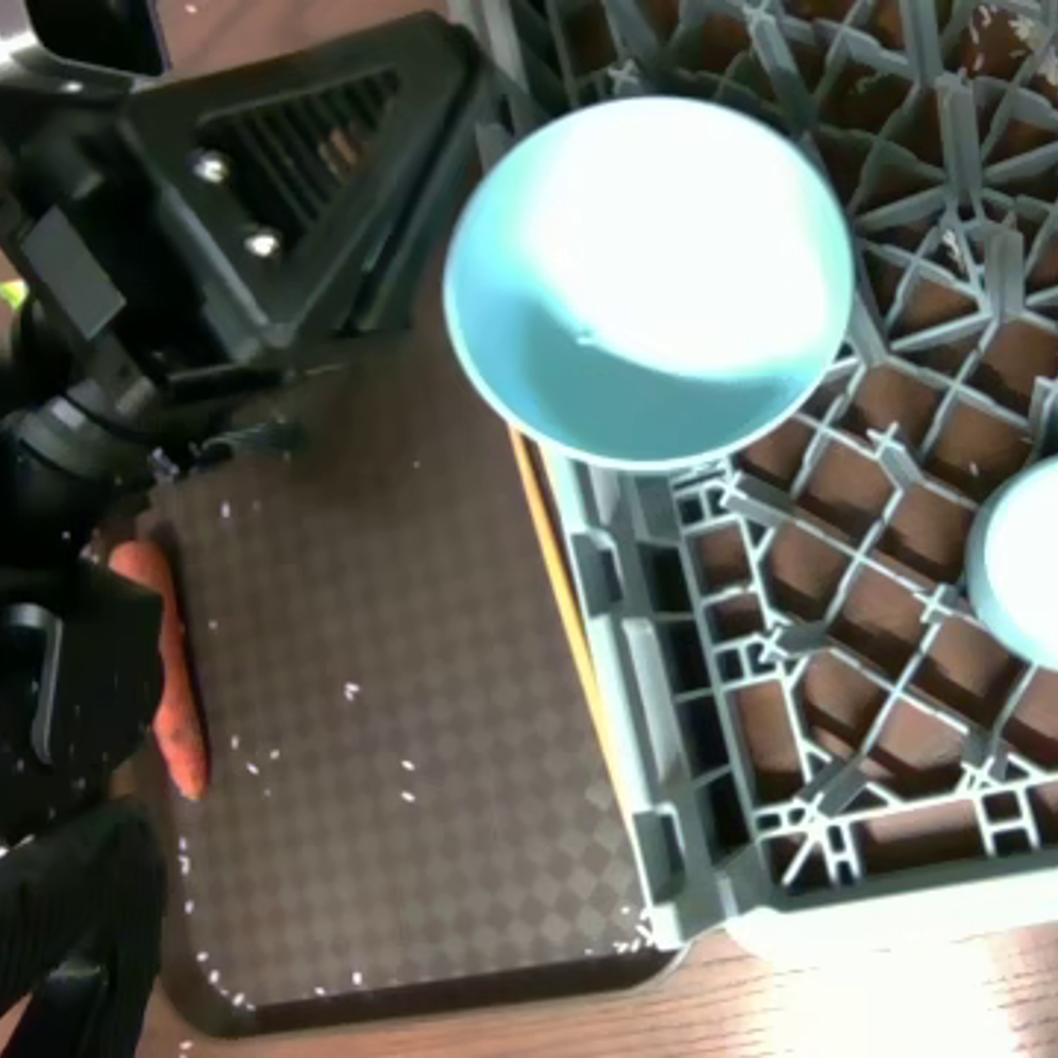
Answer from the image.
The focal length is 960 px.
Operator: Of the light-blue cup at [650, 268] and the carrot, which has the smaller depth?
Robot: the light-blue cup
